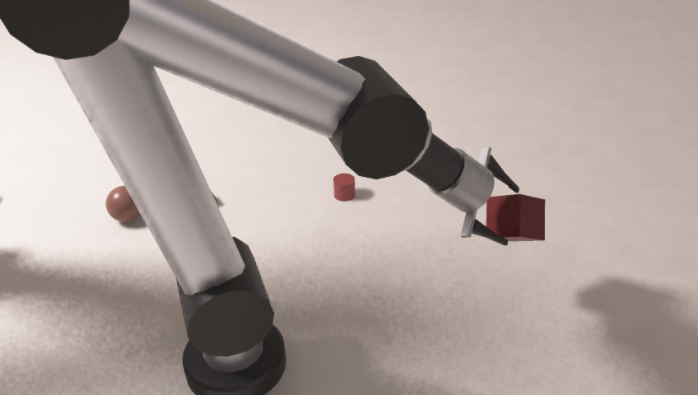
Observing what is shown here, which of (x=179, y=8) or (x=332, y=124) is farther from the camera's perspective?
(x=332, y=124)

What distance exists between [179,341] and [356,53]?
3.622 feet

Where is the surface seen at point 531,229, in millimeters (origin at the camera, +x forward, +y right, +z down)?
(913, 255, 44)

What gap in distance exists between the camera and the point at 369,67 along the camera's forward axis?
2.493 ft

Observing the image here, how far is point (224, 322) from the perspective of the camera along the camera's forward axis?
78.4 centimetres

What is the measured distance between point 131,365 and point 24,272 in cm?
31.4

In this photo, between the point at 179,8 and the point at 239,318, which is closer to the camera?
the point at 179,8

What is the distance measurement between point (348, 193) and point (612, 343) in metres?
0.527

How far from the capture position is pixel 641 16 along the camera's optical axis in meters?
2.006

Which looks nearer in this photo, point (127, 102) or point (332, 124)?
point (127, 102)

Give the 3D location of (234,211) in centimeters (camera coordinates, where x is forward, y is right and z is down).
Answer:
(121.9, -21.3, 2.7)

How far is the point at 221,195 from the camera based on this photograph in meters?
1.265

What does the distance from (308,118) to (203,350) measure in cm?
31.8

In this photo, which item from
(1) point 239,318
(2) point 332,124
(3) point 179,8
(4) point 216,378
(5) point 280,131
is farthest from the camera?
(5) point 280,131

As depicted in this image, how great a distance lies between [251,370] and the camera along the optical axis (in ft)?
2.821

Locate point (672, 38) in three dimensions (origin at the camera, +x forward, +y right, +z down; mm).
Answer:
(1857, 919, -453)

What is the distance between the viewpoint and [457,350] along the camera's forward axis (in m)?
0.924

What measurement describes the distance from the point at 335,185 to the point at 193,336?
0.509 m

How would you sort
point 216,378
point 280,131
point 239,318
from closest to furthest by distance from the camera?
point 239,318
point 216,378
point 280,131

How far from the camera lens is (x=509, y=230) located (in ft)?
2.985

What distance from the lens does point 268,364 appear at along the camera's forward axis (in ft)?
2.845

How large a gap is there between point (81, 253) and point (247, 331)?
47.6cm

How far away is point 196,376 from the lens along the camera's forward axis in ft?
2.804
